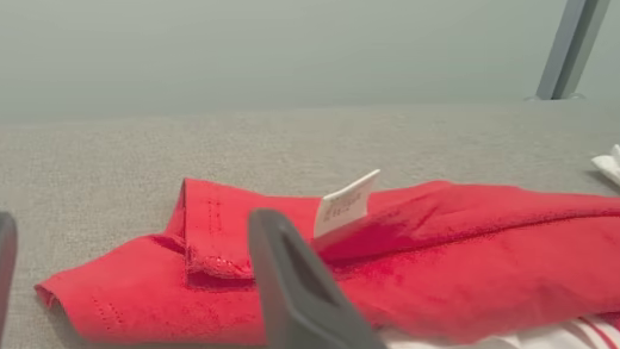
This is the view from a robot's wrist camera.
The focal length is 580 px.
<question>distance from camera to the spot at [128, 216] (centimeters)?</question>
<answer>32.5 cm.</answer>
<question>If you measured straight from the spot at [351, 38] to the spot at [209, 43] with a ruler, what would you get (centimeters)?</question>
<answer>19.0 cm.</answer>
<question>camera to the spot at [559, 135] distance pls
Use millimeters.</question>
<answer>499 mm.</answer>
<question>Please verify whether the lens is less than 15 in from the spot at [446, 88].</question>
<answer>No.</answer>
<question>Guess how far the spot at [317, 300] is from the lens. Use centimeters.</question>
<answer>8.7 cm.</answer>
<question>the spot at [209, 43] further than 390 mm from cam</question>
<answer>Yes.</answer>
